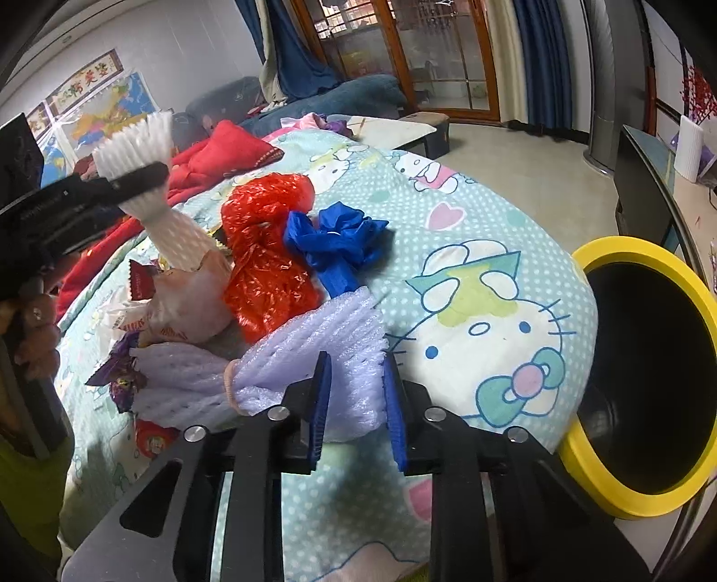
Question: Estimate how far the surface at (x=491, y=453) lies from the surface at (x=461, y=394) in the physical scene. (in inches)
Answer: Just about 2.1 in.

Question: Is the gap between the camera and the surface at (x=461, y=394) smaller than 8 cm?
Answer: No

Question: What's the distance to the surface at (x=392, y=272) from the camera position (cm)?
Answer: The depth is 17.7 cm.

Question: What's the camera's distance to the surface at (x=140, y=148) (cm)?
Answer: About 11.6 cm from the camera.

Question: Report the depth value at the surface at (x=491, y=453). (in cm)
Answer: About 6.1 cm from the camera.

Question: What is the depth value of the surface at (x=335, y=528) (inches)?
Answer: Looks like 3.5 in.

